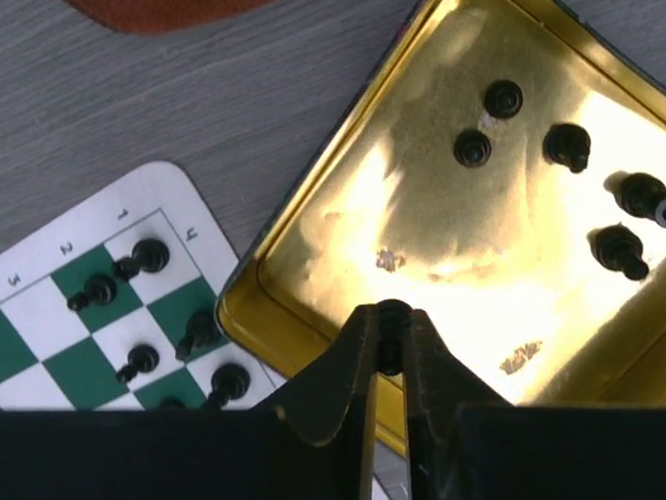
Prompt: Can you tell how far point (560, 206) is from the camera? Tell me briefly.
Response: From where the picture was taken, point (560, 206) is about 23.1 centimeters away.

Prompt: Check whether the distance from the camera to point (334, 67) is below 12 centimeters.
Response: Nope

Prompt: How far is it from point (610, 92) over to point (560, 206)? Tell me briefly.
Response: Point (610, 92) and point (560, 206) sit about 5.1 centimeters from each other.

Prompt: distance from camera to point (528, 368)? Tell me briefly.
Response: The estimated depth of point (528, 368) from the camera is 25.3 centimeters.

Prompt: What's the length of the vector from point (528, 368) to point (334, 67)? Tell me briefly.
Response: The Euclidean distance from point (528, 368) to point (334, 67) measures 16.5 centimeters.

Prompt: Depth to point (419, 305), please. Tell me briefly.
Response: From the viewpoint of this photo, point (419, 305) is 25.7 centimeters away.

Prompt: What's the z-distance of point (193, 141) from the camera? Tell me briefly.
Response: Relative to the camera, point (193, 141) sits at a depth of 26.3 centimeters.

